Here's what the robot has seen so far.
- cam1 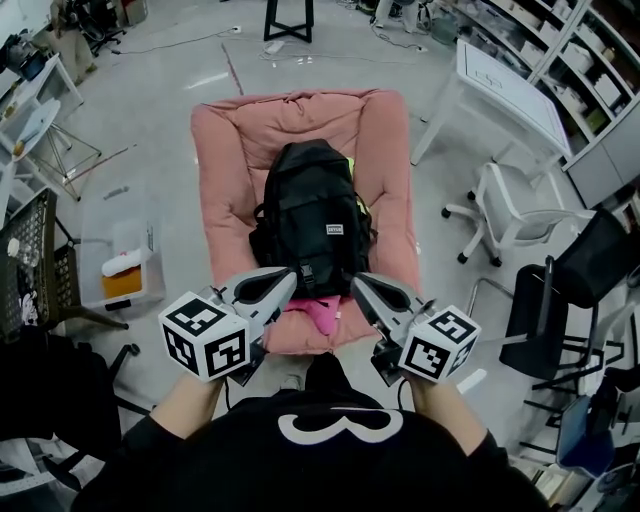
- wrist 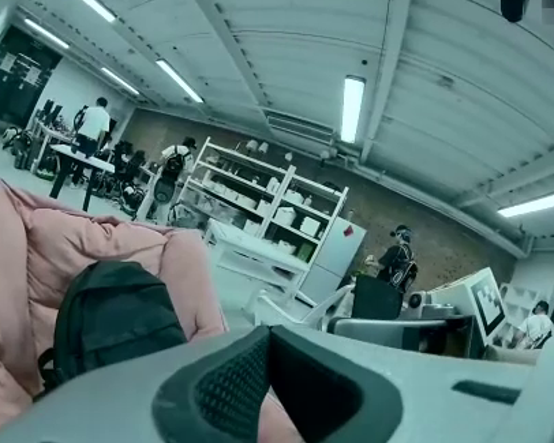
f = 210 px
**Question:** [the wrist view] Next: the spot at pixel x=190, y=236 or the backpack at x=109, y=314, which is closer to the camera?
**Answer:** backpack at x=109, y=314

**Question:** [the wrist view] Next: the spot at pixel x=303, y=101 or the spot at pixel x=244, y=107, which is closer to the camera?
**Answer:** spot at pixel x=303, y=101

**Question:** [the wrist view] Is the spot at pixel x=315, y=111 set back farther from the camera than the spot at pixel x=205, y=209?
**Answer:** no

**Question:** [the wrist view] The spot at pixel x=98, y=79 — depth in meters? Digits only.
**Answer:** 3.60

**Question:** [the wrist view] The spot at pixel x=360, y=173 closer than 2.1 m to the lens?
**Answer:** no

